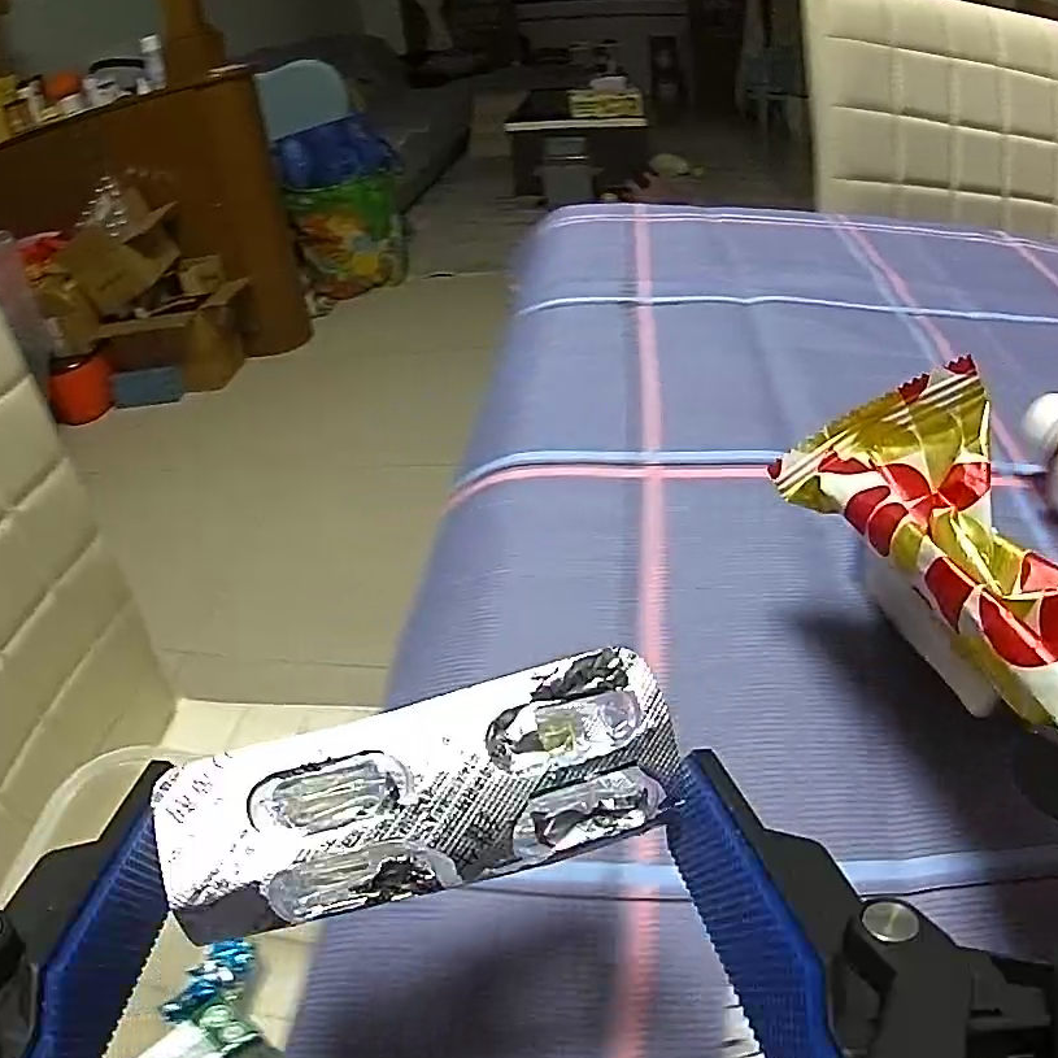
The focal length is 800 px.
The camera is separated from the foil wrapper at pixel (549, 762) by 10.5 cm.
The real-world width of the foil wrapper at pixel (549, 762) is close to 2.5 cm.
